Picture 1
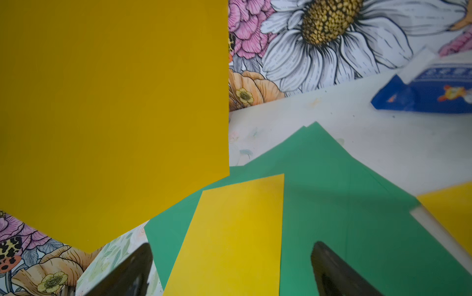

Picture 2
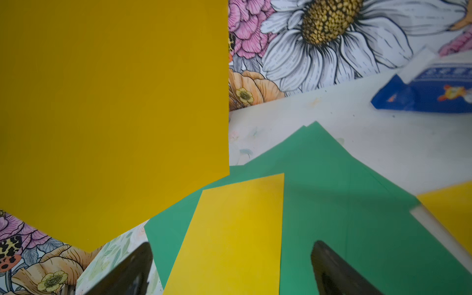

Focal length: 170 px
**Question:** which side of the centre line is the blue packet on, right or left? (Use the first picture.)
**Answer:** right

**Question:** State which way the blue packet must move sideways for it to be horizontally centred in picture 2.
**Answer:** left

